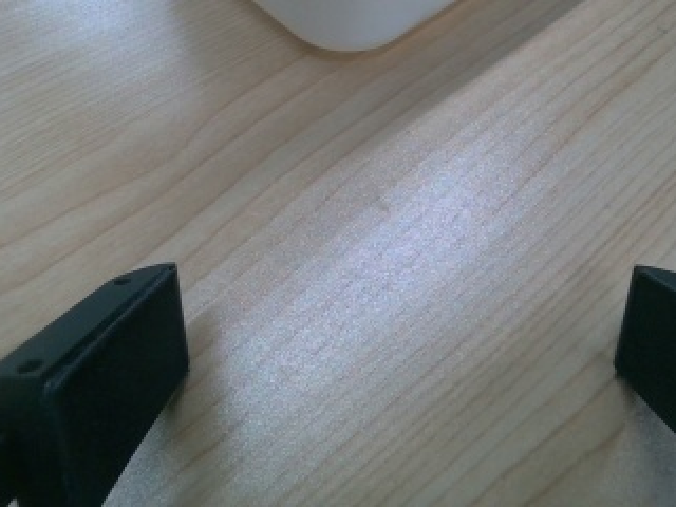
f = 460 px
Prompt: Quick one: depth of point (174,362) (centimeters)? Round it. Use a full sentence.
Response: In camera coordinates, point (174,362) has a depth of 8 centimeters.

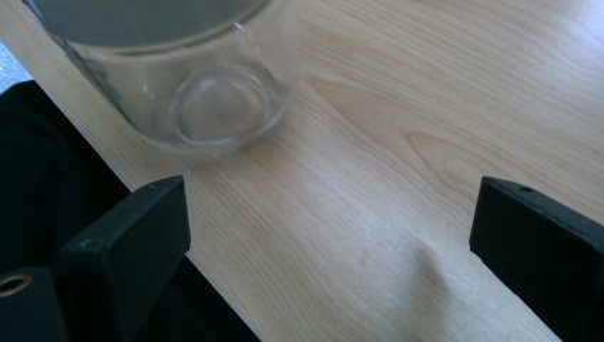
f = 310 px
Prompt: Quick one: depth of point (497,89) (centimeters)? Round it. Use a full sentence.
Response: In camera coordinates, point (497,89) has a depth of 15 centimeters.

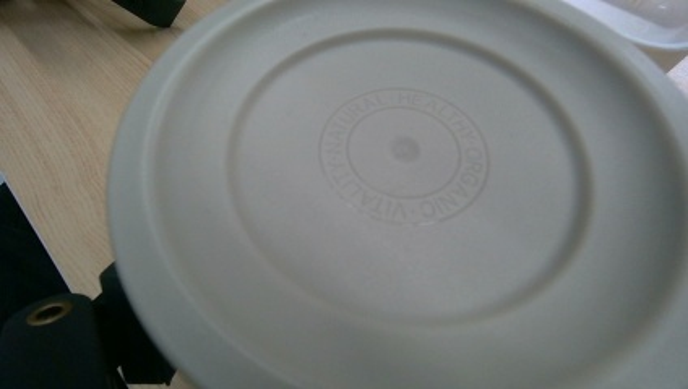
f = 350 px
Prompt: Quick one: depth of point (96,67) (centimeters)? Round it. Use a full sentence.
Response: In camera coordinates, point (96,67) has a depth of 20 centimeters.

